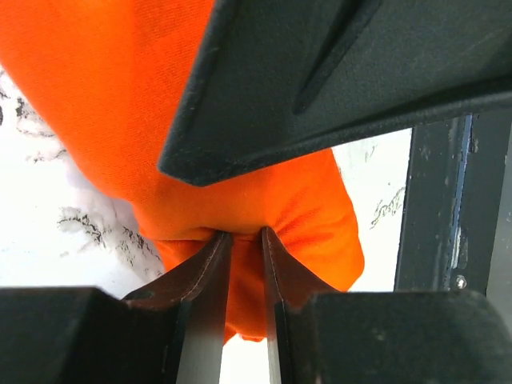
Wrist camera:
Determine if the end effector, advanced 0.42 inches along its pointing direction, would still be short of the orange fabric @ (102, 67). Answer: Yep.
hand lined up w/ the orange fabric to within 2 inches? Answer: Nope.
